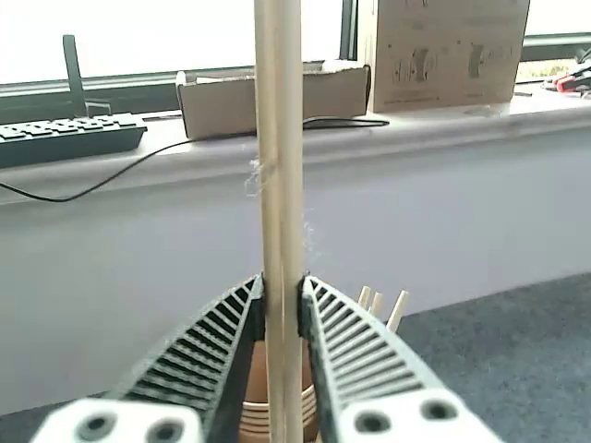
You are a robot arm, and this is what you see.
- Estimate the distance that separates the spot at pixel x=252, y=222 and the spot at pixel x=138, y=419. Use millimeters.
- 370 mm
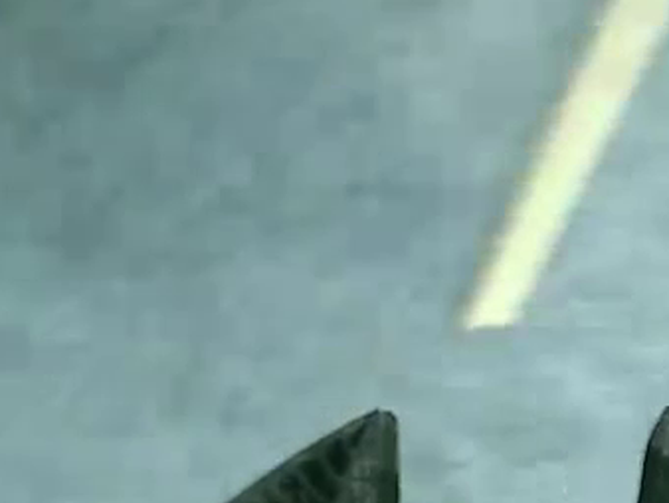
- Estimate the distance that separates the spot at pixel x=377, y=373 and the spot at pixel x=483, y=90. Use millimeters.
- 59 mm
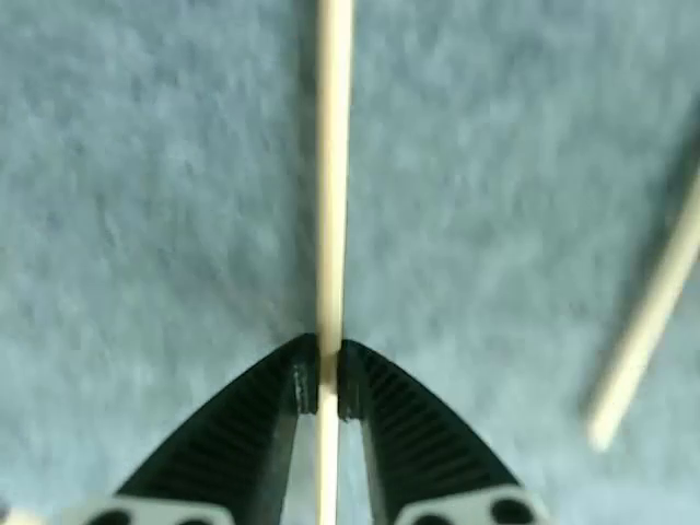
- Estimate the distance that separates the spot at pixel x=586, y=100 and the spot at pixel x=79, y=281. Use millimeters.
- 111 mm
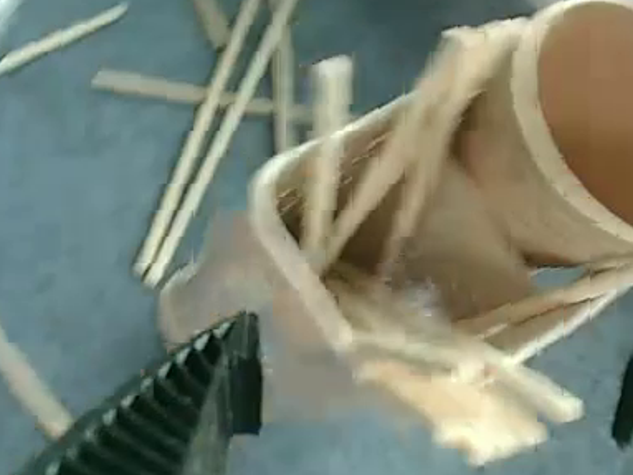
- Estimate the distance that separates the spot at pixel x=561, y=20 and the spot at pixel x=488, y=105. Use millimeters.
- 33 mm
